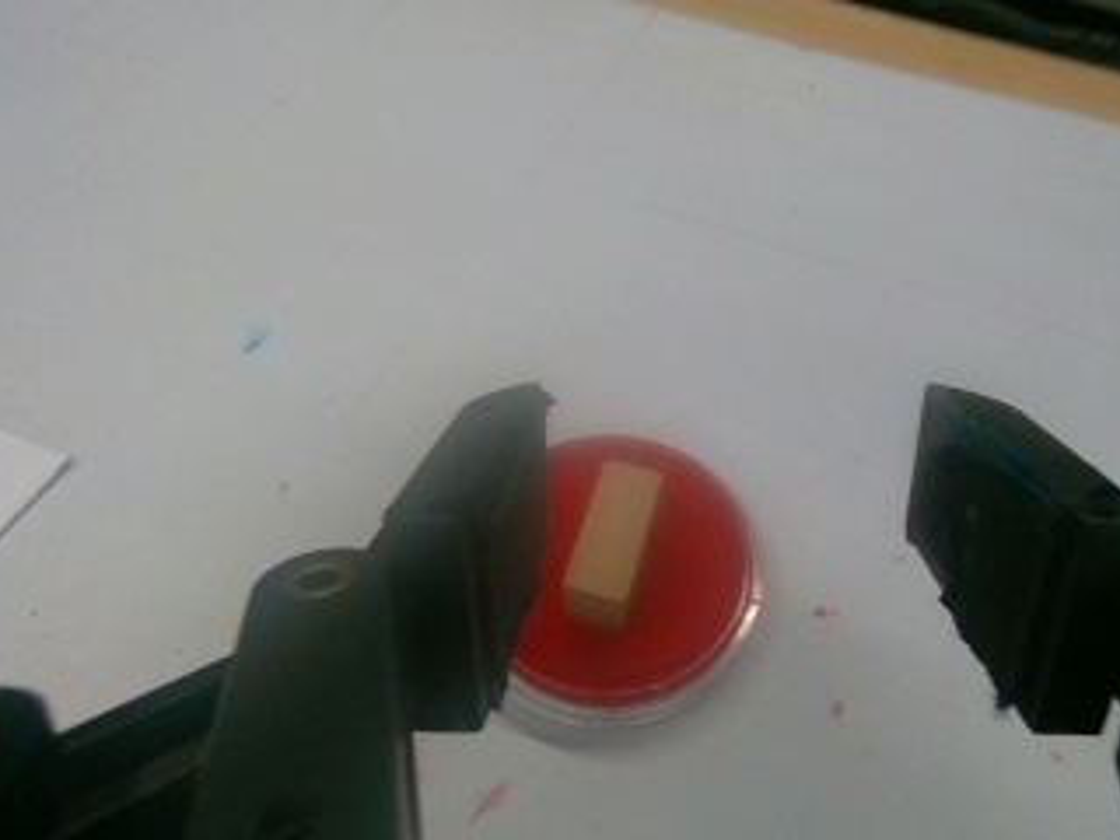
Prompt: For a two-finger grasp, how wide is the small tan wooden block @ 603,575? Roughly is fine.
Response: 16 mm

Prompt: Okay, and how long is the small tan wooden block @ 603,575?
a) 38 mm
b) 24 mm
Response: a) 38 mm

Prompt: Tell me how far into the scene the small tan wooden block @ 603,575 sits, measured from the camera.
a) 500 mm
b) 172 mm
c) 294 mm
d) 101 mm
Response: b) 172 mm

